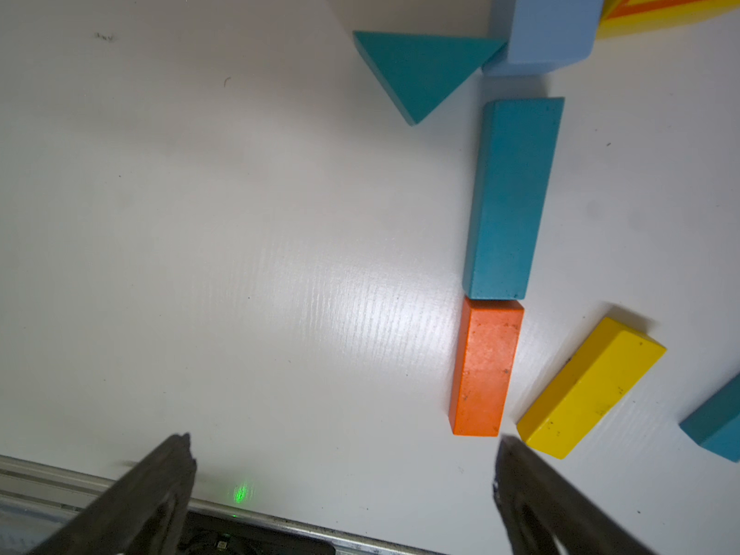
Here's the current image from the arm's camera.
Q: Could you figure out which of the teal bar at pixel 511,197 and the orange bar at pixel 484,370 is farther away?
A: The orange bar.
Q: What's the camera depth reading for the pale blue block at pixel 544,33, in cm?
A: 12 cm.
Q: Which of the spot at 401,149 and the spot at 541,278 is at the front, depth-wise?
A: The spot at 401,149.
